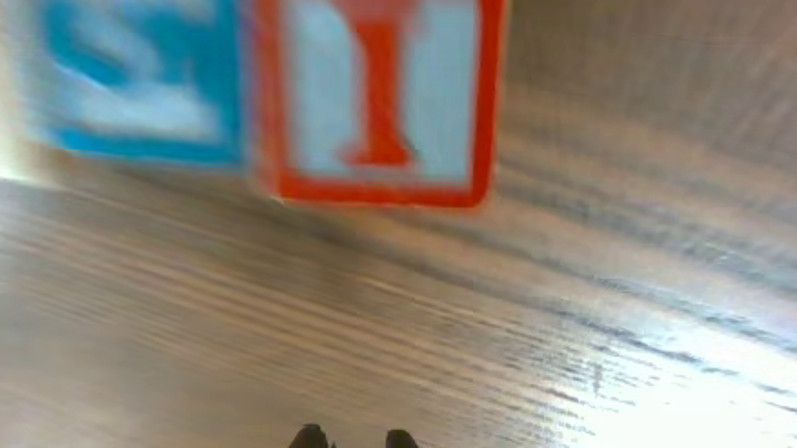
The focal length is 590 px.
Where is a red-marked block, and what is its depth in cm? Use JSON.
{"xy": [379, 10], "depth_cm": 6.4}
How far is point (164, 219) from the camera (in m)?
0.116
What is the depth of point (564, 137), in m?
0.095
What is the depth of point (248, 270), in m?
0.117
